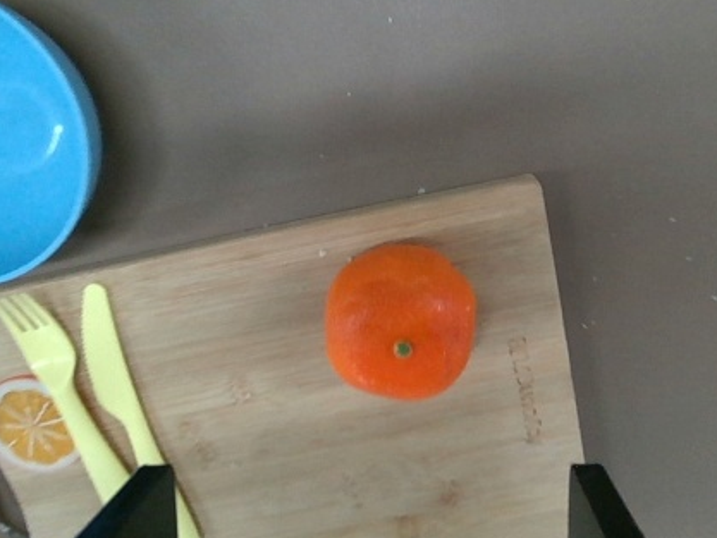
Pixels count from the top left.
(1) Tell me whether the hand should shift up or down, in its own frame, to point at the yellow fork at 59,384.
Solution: down
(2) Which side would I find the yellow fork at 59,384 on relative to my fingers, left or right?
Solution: left
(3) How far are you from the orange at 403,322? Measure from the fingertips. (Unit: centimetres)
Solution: 13.0
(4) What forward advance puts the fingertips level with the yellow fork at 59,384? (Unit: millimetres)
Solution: 182
